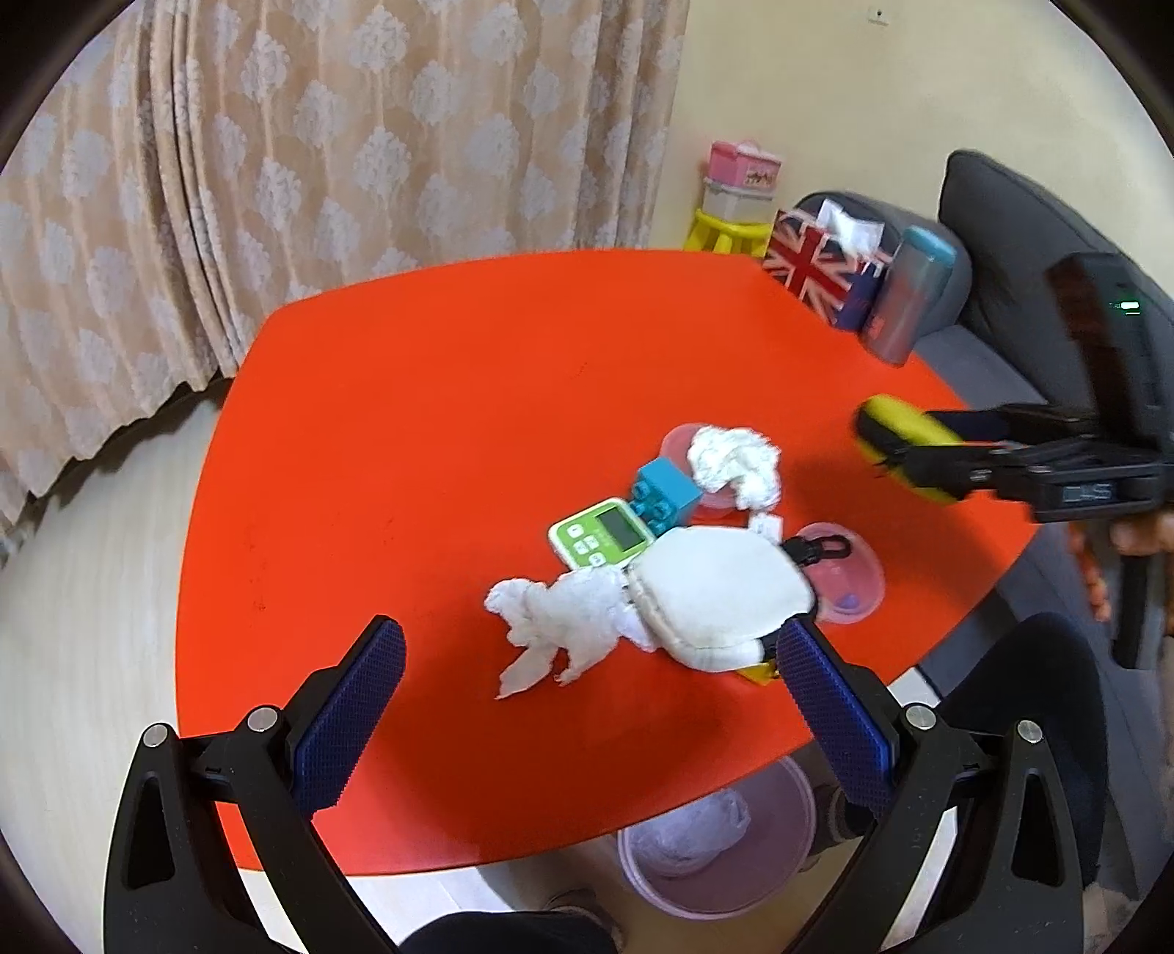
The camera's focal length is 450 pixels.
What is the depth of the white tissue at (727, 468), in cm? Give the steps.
Actual size ≈ 4.6 cm
Endpoints: (690, 466), (777, 471)
Size in the image = √((777 − 690)² + (471 − 466)²) = 87 px
Depth = focal length × actual size / size in the image = 450 × 4.6 / 87 = 23.8 cm
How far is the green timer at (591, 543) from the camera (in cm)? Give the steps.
Actual size ≈ 4.7 cm
Endpoints: (562, 558), (639, 519)
Size in the image = √((639 − 562)² + (558 − 519)²) = 86 px
Depth = focal length × actual size / size in the image = 450 × 4.7 / 86 = 24.6 cm
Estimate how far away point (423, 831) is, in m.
0.14
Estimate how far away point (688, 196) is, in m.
1.30
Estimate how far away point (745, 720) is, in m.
0.18
